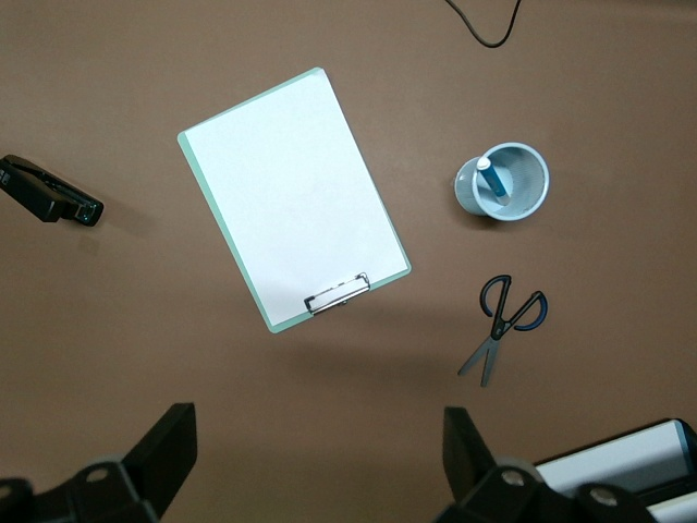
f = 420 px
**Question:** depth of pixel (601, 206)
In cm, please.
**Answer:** 58.2 centimeters.

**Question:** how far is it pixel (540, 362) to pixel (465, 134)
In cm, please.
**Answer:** 34.0 centimeters.

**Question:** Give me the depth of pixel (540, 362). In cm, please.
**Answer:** 60.3 centimeters.

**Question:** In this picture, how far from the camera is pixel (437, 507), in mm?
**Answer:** 625 millimeters.

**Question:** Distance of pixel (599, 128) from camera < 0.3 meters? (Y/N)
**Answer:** N.

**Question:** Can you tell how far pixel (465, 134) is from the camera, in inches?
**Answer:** 22.7 inches.

